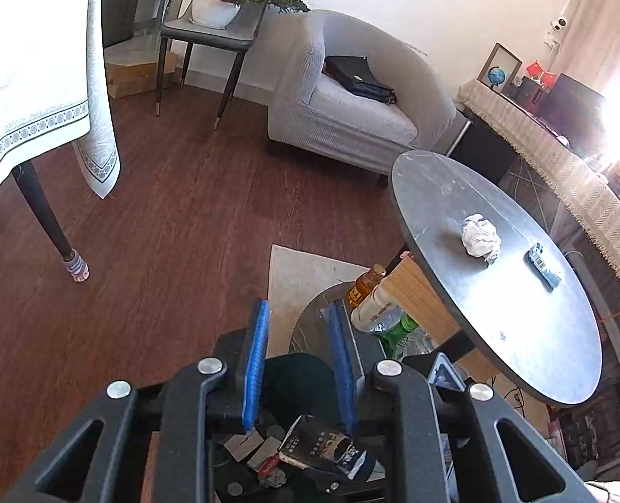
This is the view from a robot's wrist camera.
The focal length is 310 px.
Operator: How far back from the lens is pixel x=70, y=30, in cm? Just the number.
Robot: 21
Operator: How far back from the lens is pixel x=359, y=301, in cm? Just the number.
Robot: 69
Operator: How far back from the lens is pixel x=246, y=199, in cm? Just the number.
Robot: 104
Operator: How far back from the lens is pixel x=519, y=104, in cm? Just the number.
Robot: 143
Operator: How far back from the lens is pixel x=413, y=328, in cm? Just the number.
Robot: 47
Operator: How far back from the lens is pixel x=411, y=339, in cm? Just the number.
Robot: 51
